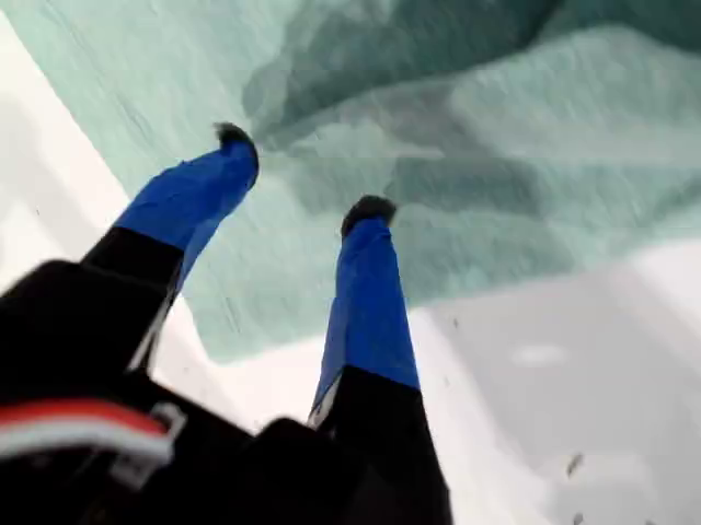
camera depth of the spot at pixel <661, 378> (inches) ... 7
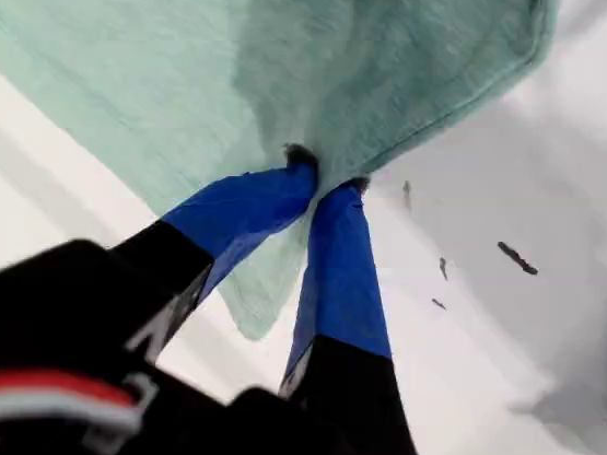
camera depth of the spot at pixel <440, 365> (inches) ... 10
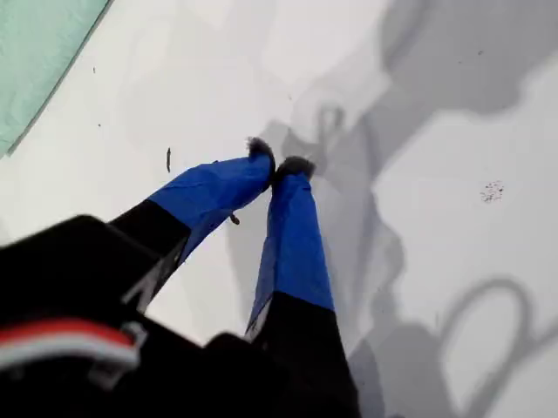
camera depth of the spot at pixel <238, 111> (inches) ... 7
